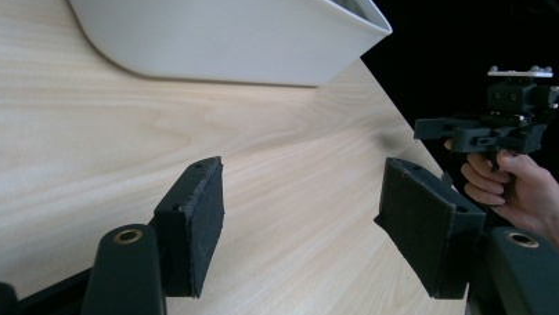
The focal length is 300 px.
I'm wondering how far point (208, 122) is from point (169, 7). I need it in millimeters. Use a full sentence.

Going straight from point (169, 7) to point (208, 122) covers 75 millimetres.

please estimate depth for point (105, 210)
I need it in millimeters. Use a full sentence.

The distance between the camera and point (105, 210) comes out to 128 millimetres.

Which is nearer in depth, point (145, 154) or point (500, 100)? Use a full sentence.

Weighing point (145, 154) against point (500, 100) for camera distance, the nearer is point (145, 154).

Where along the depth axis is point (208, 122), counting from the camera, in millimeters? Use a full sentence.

The distance between the lens and point (208, 122) is 200 millimetres.

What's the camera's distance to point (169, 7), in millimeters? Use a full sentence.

From where the picture was taken, point (169, 7) is about 144 millimetres away.

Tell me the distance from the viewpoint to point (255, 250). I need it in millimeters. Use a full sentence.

The image puts point (255, 250) at a depth of 169 millimetres.

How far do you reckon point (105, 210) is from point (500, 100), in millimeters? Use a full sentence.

As the crow flies, point (105, 210) to point (500, 100) is 415 millimetres.

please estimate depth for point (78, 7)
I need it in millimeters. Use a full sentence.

From the viewpoint of this photo, point (78, 7) is 162 millimetres away.

